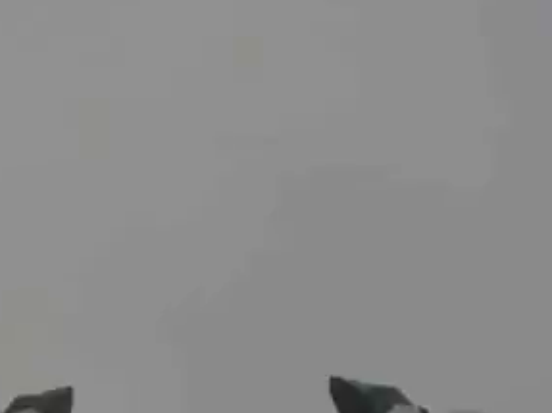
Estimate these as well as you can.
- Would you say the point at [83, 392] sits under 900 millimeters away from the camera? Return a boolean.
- True
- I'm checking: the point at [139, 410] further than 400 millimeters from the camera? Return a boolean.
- True
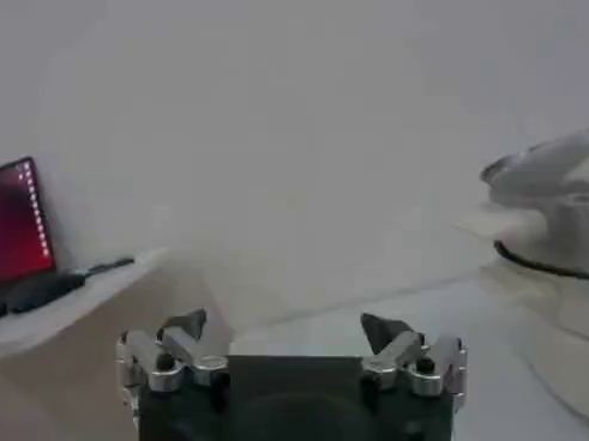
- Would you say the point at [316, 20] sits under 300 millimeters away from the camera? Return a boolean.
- False
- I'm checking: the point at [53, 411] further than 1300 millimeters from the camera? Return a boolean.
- False
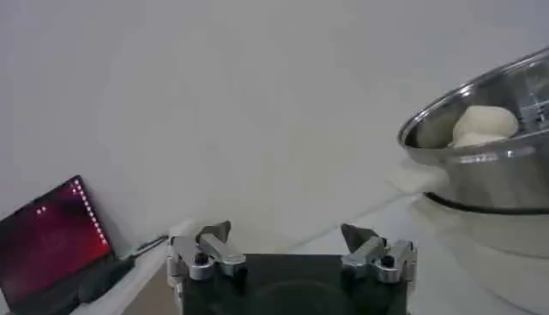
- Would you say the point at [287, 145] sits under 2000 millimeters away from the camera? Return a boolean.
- True
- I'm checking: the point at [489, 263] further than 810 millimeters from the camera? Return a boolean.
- False
